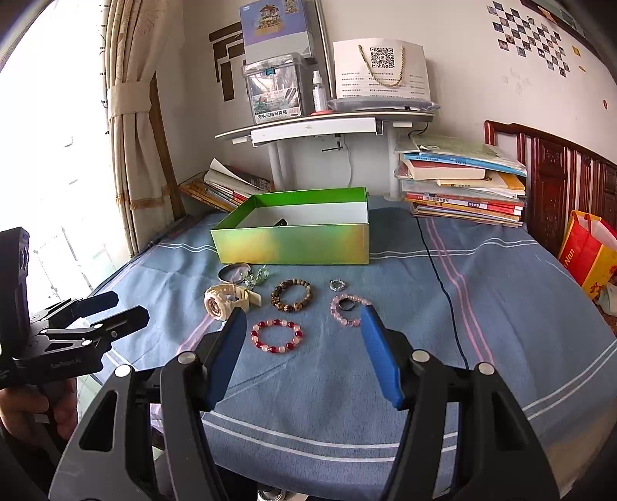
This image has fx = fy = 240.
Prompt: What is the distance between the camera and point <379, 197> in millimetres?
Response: 662 mm

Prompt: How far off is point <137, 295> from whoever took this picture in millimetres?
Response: 374 mm

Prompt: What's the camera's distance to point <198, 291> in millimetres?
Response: 366 mm

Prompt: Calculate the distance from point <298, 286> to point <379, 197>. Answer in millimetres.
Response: 438 mm

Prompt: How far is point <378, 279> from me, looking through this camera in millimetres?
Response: 339 mm

